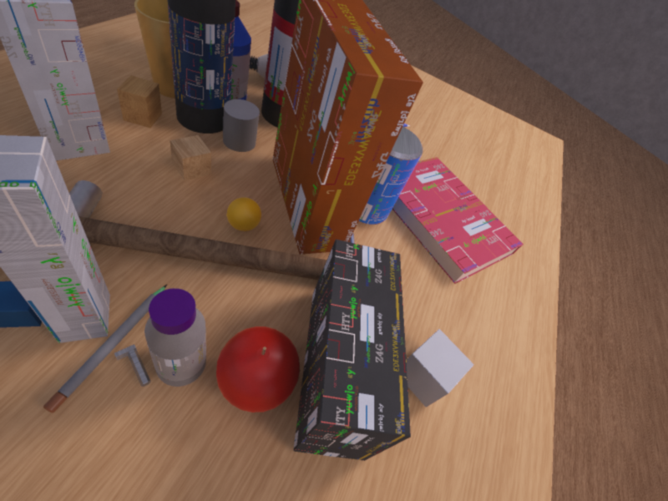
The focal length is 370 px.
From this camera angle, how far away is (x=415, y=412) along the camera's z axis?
0.36 metres

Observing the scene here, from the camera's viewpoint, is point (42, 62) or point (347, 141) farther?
point (42, 62)

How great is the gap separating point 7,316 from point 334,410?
280mm

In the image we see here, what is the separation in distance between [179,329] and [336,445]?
149 mm

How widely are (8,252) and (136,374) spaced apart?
14.4 cm

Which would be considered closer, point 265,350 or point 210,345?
point 265,350

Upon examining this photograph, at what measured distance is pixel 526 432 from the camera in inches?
15.02

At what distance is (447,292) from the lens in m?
0.47

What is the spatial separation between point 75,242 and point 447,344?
12.96 inches

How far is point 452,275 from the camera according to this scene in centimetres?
48.3

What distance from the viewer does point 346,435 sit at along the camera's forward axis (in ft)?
0.85

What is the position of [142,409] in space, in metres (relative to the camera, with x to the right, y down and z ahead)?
(-0.159, 0.132, 0.304)

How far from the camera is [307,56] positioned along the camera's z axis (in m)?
0.37

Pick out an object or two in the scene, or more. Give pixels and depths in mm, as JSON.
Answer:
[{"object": "bottle", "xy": [176, 337], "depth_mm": 260}, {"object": "ball", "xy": [244, 214], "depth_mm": 415}, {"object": "block", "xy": [436, 368], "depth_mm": 346}, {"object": "box", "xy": [48, 243], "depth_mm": 224}]

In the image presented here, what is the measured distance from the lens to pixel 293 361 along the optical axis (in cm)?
30.5

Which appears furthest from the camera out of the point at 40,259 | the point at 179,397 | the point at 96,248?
the point at 96,248

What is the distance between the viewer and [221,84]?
0.49 m

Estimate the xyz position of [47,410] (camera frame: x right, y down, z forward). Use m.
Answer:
(-0.223, 0.125, 0.285)
